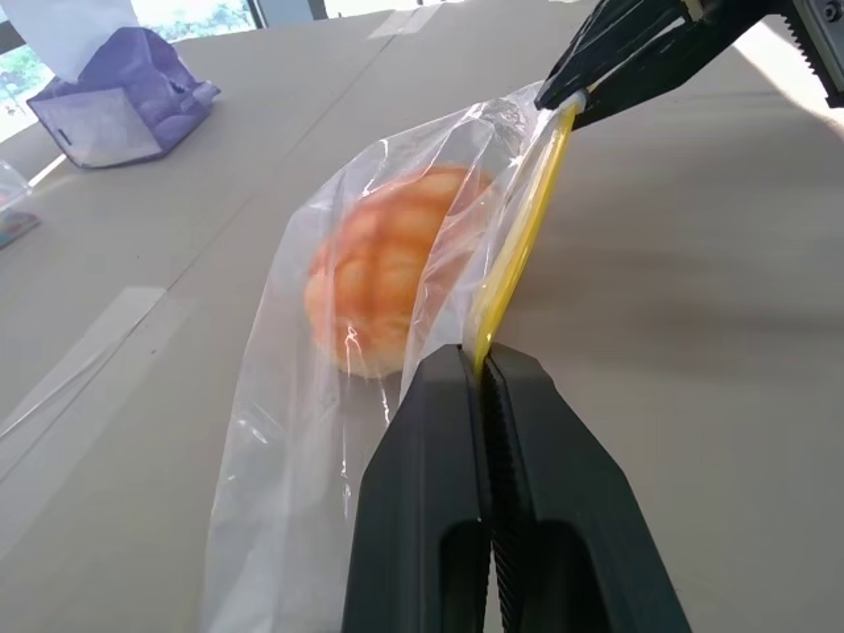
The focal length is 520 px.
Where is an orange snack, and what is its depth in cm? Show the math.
Pixel: (373, 257)
Opposite edges: (334, 360), (424, 171)
Span in pixels = √((424 − 334)² + (360 − 171)²) = 209 px
Actual span ≈ 7.7 cm
Distance = focal length × actual span / span in pixels = 520 × 7.7 / 209 = 19.2 cm
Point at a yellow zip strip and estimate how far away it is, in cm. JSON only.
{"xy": [496, 290], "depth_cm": 9.8}
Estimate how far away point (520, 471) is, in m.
0.064
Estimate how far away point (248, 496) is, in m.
0.171
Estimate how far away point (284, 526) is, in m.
0.161
